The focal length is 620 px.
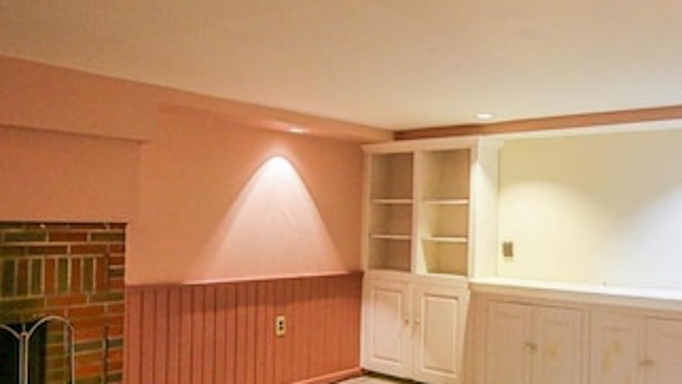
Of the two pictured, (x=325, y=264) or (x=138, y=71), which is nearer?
(x=138, y=71)

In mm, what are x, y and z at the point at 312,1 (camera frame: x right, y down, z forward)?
(-88, -703, 2393)

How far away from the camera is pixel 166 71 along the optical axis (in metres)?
3.73

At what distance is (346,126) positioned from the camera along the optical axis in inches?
204

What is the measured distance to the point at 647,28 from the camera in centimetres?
238

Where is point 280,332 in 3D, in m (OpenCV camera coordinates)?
(-0.45, 1.11, 5.06)

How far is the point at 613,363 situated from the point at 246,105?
3083mm

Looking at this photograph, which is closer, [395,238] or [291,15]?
[291,15]

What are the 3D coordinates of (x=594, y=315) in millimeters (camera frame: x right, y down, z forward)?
(1737, 842, 4007)

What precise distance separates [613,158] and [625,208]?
0.40 m

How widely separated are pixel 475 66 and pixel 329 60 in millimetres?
745

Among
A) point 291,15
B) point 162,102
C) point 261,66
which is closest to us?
point 291,15

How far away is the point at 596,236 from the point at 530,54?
2.20 m

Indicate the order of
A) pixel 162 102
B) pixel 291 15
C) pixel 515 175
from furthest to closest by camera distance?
pixel 515 175 > pixel 162 102 > pixel 291 15

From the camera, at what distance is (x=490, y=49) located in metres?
2.85

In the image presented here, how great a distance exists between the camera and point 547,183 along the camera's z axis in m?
4.86

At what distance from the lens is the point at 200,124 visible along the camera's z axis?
15.4 ft

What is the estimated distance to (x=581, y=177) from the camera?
464cm

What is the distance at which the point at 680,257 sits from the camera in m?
4.03

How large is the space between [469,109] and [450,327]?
182 cm

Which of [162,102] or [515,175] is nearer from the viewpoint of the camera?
[162,102]

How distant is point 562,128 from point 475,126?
0.81 meters

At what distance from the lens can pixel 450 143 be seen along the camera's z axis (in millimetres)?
5123
